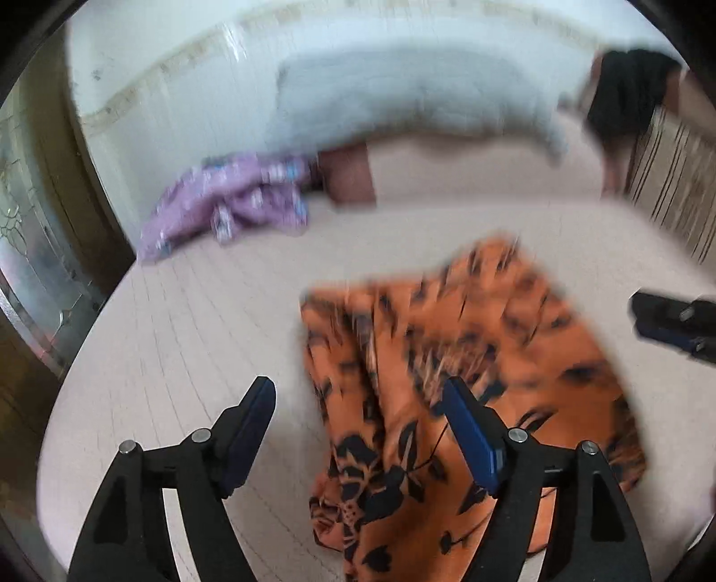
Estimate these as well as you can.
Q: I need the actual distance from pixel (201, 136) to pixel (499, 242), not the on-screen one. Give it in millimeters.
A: Approximately 898 mm
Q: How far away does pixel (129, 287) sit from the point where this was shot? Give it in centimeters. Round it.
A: Approximately 45 cm
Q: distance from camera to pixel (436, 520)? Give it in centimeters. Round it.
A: Approximately 10 cm
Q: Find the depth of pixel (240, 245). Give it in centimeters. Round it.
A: Approximately 46 cm
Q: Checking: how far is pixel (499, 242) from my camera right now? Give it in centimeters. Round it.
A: Approximately 26 cm
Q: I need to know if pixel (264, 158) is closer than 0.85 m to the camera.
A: Yes
